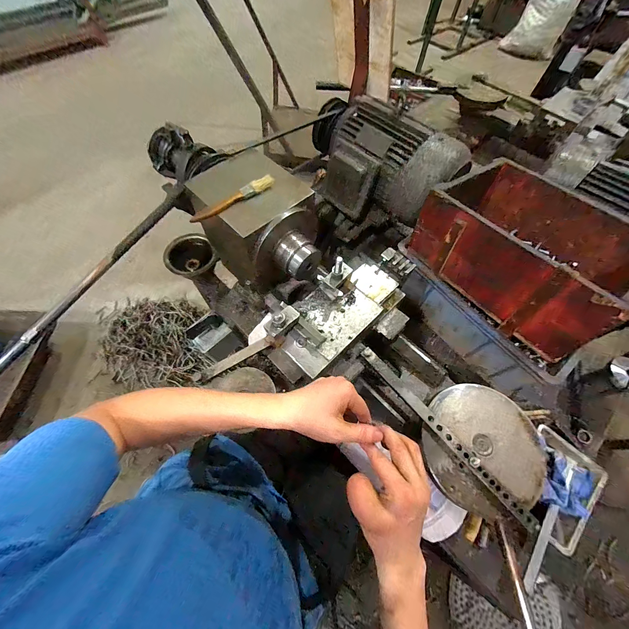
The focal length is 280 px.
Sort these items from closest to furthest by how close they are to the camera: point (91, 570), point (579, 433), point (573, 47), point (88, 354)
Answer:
point (91, 570) < point (579, 433) < point (88, 354) < point (573, 47)

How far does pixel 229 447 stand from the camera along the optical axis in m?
0.546

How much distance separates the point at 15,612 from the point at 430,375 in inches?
20.76

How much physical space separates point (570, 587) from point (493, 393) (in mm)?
1195

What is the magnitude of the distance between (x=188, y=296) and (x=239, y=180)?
1245 mm

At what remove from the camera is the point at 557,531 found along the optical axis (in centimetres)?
47.7

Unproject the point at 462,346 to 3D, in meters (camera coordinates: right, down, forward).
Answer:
(0.340, 0.075, 0.635)

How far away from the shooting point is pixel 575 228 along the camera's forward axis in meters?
0.556

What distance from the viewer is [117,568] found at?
0.593 ft

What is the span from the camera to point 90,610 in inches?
6.07

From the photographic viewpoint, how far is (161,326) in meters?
1.345

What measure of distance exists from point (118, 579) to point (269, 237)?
40.9cm

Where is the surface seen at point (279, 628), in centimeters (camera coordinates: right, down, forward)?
(-3.1, 27.9, 24.4)

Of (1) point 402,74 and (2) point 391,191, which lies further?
(1) point 402,74

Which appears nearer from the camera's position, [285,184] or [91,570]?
[91,570]

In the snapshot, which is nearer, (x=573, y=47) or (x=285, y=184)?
(x=285, y=184)

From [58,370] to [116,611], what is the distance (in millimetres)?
1750

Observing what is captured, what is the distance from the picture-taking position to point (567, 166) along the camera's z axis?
2.077ft

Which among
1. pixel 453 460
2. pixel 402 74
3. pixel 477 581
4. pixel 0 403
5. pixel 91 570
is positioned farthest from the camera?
pixel 402 74

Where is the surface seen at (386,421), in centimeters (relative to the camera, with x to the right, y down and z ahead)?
(12.6, 18.8, 48.3)

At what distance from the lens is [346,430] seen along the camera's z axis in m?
0.304

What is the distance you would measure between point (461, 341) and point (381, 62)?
0.759 meters

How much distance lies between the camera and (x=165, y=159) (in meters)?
0.621
